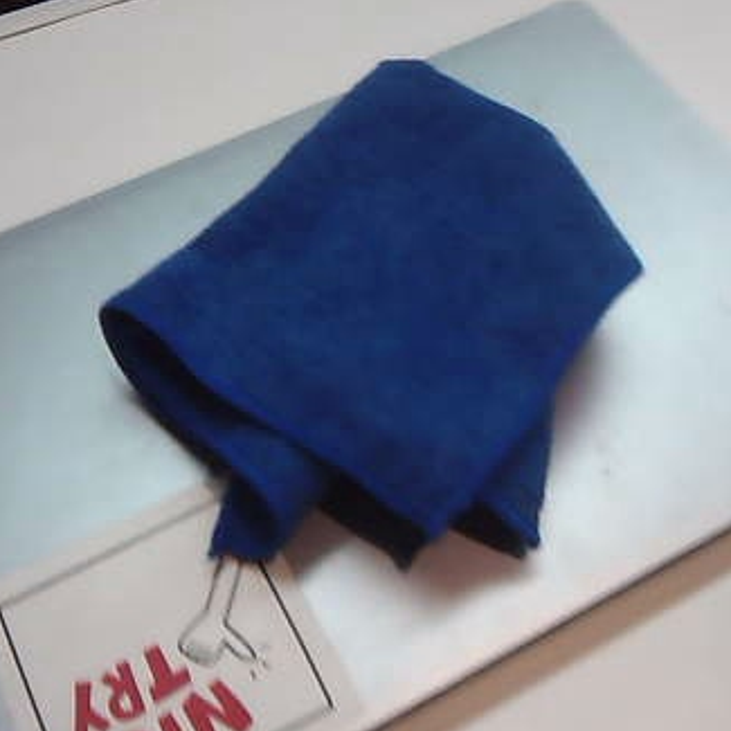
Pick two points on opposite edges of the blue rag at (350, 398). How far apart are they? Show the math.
Real size ~ 15.6 cm
Endpoints: (221, 512), (589, 191)
Apparent size = sqrt((589 - 221)**2 + (512 - 191)**2) = 488 px
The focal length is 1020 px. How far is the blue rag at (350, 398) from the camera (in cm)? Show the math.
Distance = focal length * real size / apparent size = 1020 * 15.6 / 488 = 32.6 cm
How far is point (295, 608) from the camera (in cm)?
30.8
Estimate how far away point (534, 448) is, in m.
0.30
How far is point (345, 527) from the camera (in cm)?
32.0
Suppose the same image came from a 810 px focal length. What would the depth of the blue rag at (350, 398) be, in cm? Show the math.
Distance = focal length * real size / apparent size = 810 * 15.6 / 488 = 25.9 cm
